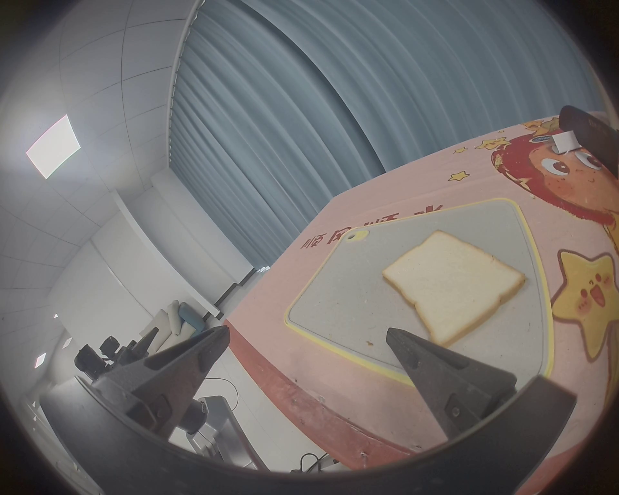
depth to point <272, 301> - 279 mm
Euclidean distance the bread at <452, 284> to the board at <336, 303> - 115 mm
closer: the board at <336, 303> or the bread at <452, 284> - The bread
point <403, 283> distance from viewpoint - 140 mm
